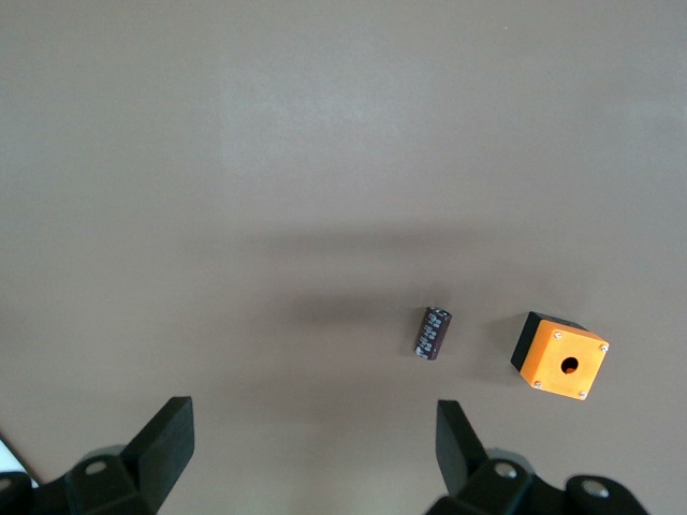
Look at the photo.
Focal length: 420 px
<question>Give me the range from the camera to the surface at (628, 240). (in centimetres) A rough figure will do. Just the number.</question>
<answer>52</answer>
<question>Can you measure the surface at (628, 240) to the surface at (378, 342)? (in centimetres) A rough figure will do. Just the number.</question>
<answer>34</answer>
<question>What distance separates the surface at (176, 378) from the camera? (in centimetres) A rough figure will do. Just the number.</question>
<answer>55</answer>
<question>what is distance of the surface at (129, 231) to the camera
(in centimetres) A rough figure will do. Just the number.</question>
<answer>51</answer>
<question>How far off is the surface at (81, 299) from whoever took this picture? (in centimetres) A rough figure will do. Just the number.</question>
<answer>52</answer>
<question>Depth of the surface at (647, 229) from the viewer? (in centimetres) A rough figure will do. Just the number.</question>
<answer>52</answer>
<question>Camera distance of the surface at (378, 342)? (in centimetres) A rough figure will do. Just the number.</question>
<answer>55</answer>
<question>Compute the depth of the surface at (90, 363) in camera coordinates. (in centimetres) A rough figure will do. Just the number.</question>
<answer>54</answer>
